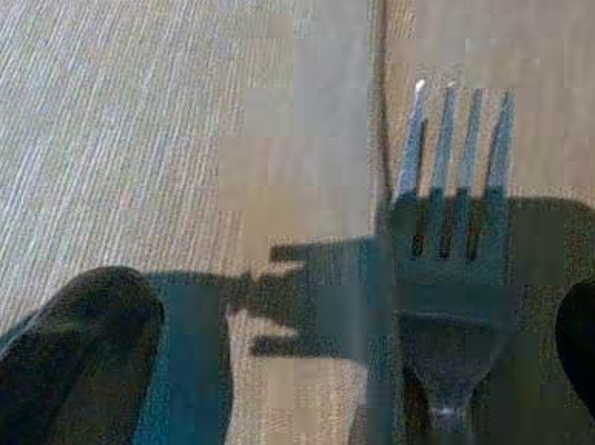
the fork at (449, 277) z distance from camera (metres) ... 0.125
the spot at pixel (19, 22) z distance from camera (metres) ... 0.173
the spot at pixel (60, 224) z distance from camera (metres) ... 0.132
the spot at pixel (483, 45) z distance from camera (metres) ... 0.165
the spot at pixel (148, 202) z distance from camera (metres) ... 0.135
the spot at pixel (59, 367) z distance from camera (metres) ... 0.071
